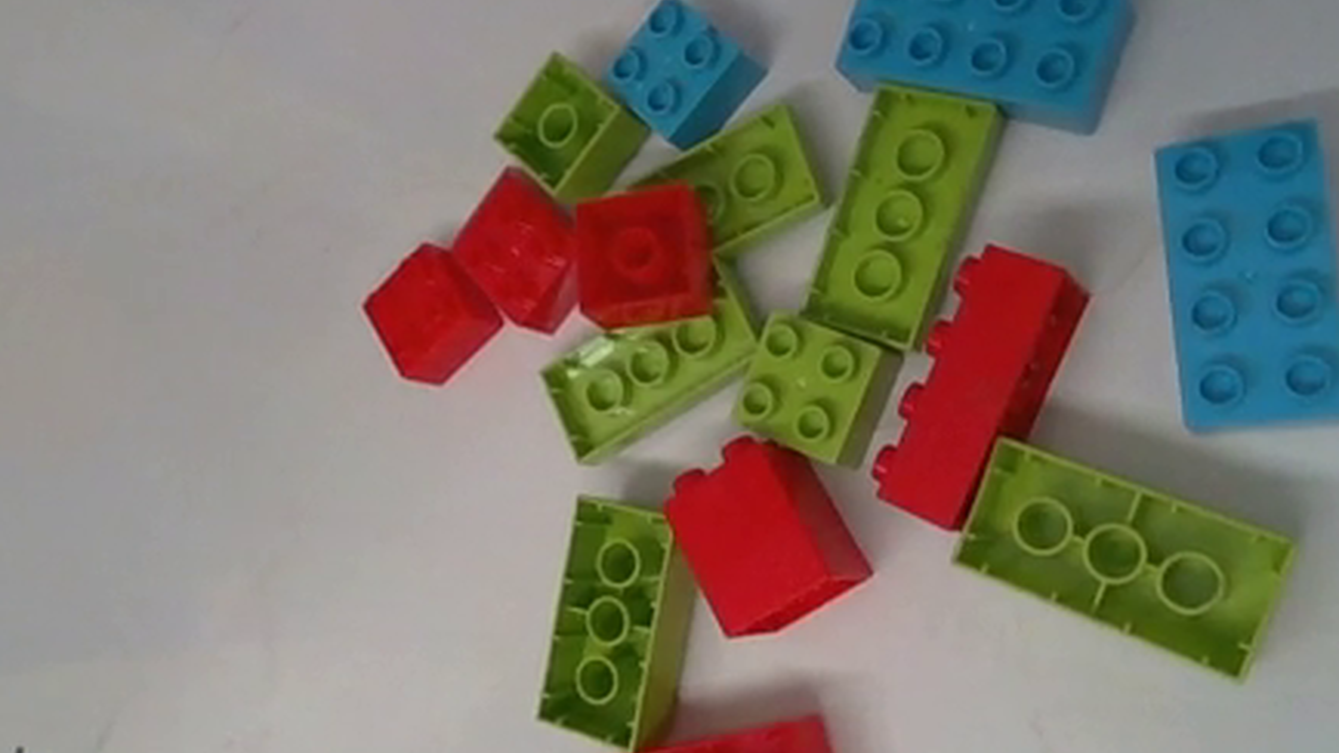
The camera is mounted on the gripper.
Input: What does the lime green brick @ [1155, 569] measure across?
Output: 30 millimeters
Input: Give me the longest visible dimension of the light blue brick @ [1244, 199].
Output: 63 millimeters
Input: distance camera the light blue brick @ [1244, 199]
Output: 259 millimeters
